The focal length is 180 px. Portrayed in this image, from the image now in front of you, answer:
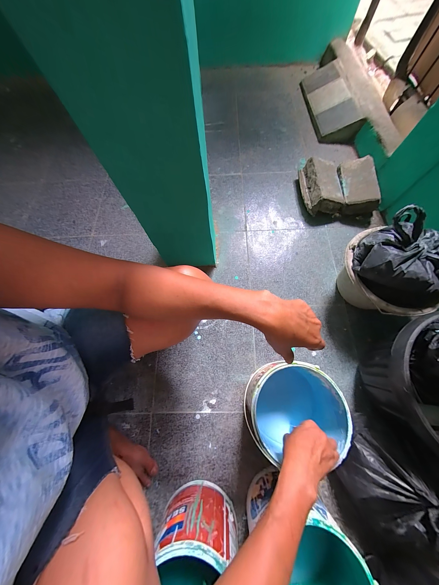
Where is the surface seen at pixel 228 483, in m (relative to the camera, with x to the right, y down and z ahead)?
(0.021, 0.480, 0.463)

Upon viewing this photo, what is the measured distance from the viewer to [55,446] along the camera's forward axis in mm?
212

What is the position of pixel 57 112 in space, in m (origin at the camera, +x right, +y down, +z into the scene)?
(-0.830, -0.922, 0.945)

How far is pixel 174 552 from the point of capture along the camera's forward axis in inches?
11.76

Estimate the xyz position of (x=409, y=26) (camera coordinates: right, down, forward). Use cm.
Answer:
(110.6, -155.0, 107.4)

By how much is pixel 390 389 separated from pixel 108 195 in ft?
3.71

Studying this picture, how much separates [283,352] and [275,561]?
8.86 inches

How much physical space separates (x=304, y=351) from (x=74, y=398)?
0.56 meters

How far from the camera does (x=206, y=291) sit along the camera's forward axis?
23.5 cm

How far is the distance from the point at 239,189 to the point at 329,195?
1.129ft

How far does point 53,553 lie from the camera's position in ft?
0.65

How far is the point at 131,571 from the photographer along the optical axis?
0.645 ft

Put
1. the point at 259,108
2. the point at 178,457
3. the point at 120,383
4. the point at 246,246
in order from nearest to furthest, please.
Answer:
1. the point at 178,457
2. the point at 120,383
3. the point at 246,246
4. the point at 259,108

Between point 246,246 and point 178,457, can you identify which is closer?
point 178,457

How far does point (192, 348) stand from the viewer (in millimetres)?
576

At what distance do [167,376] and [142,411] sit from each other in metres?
0.11

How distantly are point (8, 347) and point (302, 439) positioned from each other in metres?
0.40

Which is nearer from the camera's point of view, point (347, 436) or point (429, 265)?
point (347, 436)

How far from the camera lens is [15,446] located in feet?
0.62

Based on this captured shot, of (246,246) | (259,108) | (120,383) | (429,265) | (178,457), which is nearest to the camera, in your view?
(429,265)

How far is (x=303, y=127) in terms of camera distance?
89.8cm

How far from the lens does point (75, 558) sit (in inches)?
7.71
